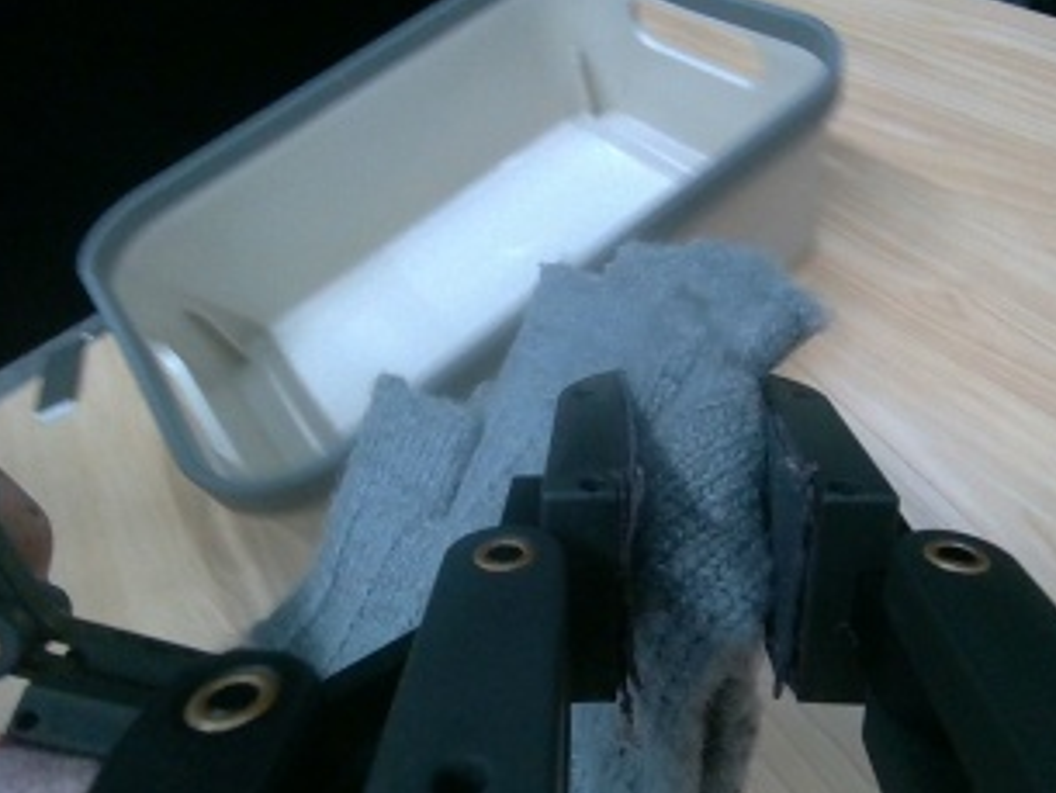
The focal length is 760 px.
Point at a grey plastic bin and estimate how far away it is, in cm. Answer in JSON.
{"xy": [517, 136], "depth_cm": 41.0}
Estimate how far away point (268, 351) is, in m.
0.367
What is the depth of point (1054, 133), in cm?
34.2
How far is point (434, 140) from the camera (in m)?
0.380
